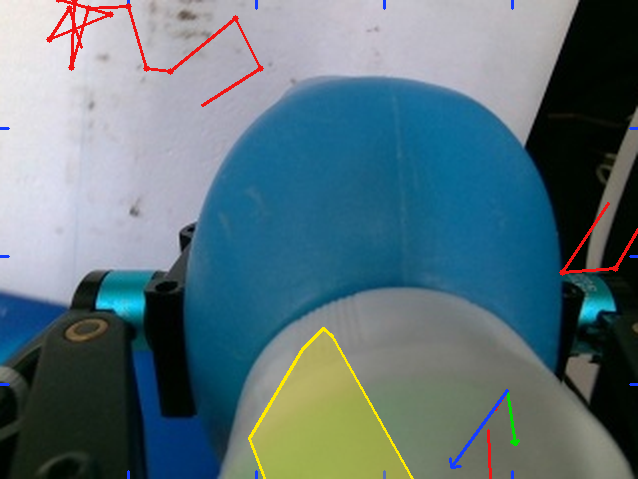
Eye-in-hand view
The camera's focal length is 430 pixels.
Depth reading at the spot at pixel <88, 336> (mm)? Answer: ~82 millimetres
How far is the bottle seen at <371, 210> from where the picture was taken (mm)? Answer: ~81 millimetres
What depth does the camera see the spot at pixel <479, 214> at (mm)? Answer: ~85 millimetres
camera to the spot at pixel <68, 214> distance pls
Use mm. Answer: ~302 millimetres
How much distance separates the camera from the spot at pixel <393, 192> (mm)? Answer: ~82 millimetres
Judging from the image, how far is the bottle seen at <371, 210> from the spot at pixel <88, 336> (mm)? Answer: ~60 millimetres
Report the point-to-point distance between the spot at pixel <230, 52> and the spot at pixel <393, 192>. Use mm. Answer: ~233 millimetres
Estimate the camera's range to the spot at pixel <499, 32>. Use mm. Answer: ~279 millimetres
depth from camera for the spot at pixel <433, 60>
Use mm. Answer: ~282 millimetres
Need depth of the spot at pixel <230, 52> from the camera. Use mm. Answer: ~275 millimetres
